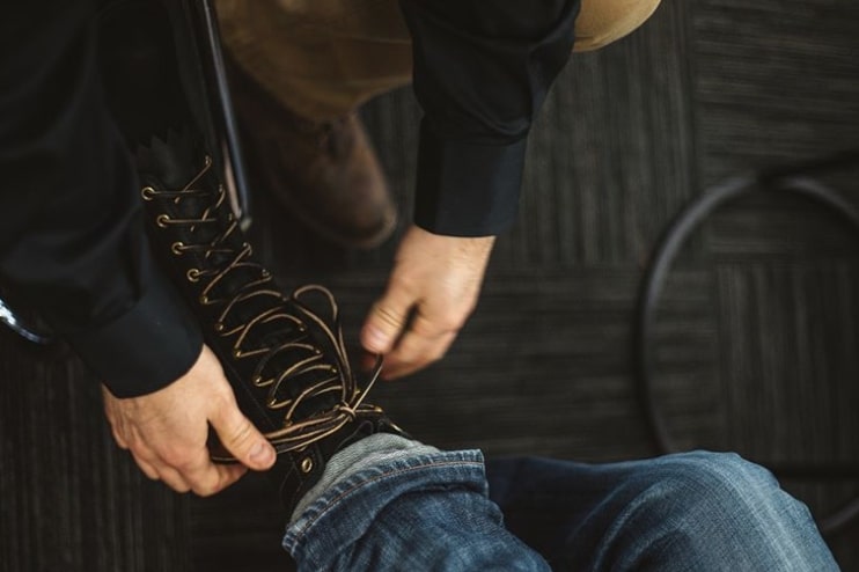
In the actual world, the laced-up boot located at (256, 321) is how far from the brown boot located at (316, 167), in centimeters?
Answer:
32.8
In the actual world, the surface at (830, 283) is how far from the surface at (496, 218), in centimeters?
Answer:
72.6
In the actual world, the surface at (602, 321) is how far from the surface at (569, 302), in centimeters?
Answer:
4.4
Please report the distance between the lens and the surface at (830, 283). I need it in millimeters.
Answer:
1574
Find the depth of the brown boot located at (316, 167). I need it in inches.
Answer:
50.3
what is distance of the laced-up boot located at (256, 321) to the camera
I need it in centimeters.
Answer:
98.0
